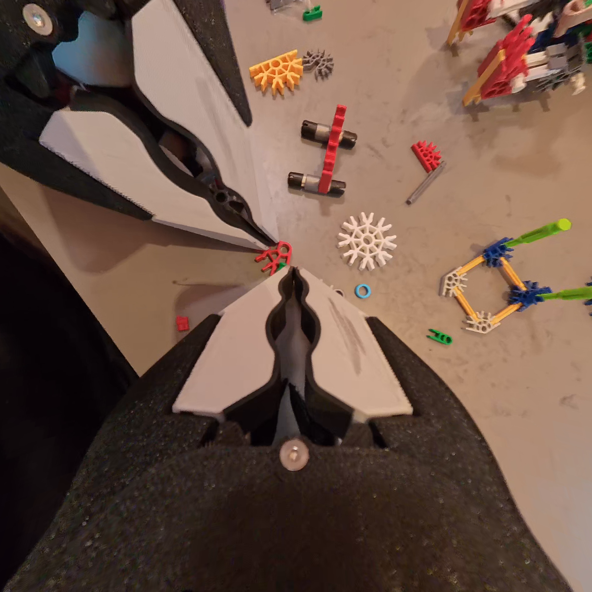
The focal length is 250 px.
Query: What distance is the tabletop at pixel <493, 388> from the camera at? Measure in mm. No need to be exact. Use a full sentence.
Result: Measured from the camera, the tabletop at pixel <493, 388> is 158 mm away.
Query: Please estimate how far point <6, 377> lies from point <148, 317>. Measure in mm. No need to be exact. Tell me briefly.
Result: As the crow flies, point <6, 377> to point <148, 317> is 86 mm.
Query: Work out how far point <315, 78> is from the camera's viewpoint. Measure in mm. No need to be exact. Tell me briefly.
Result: The scene depth at point <315, 78> is 182 mm.
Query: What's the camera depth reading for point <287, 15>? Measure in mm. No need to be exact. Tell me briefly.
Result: Point <287, 15> lies at roughly 187 mm from the camera.
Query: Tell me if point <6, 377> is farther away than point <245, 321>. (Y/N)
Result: Y.
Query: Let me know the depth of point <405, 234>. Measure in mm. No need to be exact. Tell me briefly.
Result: The picture puts point <405, 234> at a depth of 169 mm.
